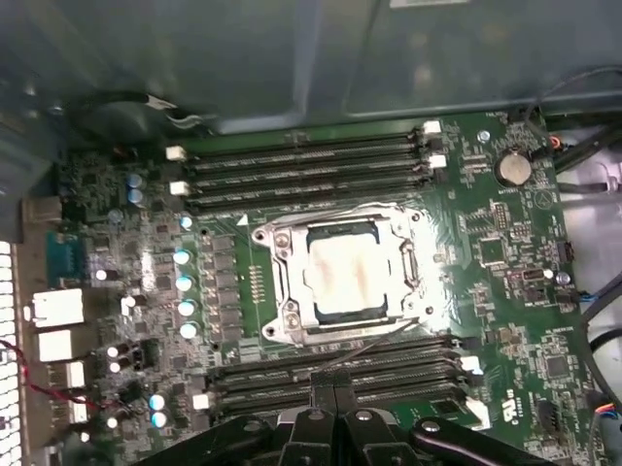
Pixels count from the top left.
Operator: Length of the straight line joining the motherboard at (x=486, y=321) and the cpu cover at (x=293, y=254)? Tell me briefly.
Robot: Approximately 123 millimeters.
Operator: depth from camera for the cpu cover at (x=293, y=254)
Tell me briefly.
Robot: It's roughly 222 millimeters from the lens.
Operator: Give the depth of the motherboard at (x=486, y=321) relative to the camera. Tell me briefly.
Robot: Around 231 millimeters.
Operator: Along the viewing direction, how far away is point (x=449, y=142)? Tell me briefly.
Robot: Estimated at 241 millimeters.
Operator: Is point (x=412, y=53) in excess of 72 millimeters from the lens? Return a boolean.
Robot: True
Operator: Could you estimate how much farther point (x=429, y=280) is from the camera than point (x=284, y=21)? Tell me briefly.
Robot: That's about 90 millimeters.
